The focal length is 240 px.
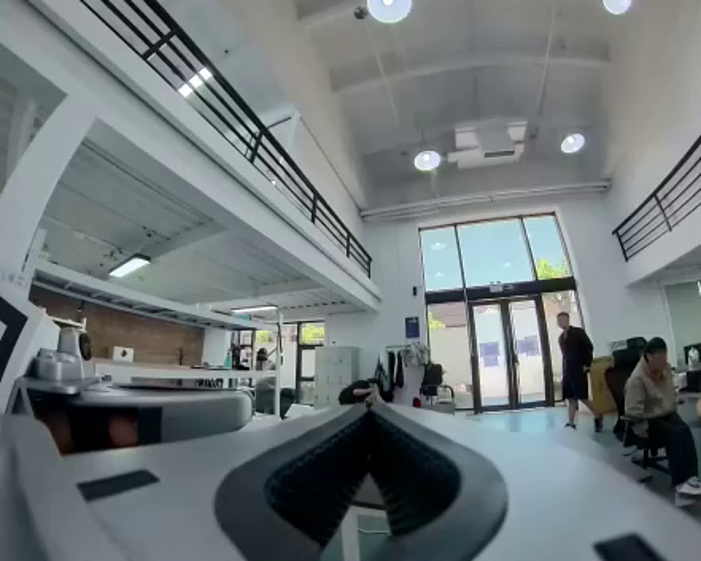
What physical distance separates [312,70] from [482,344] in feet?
20.862

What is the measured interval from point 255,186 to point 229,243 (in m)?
1.166

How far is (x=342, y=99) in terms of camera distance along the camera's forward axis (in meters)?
4.025

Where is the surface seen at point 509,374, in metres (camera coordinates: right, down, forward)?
(3.261, 1.946, 4.161)

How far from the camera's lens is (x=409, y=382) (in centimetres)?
449.4

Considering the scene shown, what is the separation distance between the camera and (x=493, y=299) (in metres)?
4.707

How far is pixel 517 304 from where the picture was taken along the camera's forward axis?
4511mm

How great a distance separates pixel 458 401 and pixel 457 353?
1007 millimetres

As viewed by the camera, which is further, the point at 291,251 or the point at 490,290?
the point at 490,290

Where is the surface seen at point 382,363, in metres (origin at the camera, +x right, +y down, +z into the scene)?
(0.641, 1.702, 4.741)

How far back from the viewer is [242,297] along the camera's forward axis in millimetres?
4342

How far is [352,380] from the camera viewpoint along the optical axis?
4.668 m

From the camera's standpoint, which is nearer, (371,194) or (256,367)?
(256,367)

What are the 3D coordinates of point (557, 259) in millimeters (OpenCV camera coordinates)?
(4740, -503, 4415)

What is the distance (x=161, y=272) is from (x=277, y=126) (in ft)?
10.233

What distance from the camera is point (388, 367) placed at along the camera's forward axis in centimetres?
450.7

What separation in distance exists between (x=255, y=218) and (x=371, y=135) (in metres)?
3.910

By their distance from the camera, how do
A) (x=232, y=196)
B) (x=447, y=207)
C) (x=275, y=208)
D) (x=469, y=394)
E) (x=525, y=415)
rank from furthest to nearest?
(x=447, y=207) > (x=469, y=394) > (x=525, y=415) > (x=275, y=208) > (x=232, y=196)

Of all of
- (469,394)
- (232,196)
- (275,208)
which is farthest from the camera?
(469,394)

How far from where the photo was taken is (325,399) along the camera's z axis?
4716mm

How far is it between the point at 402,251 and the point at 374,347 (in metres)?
2.300

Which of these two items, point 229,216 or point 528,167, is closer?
point 229,216

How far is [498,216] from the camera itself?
5.087 m
